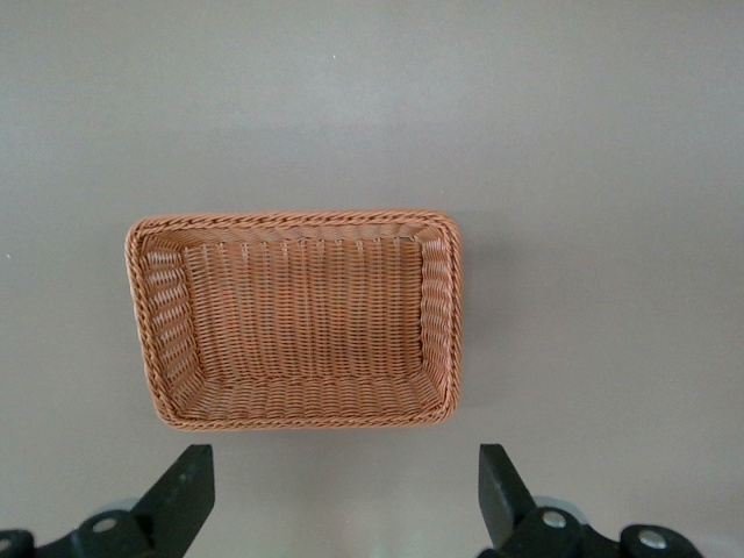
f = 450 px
* **the brown basket real width (cm):** 23.9
* **the brown basket distance from lens (cm):** 53.6
* **the brown basket end-to-end length (cm):** 33.9
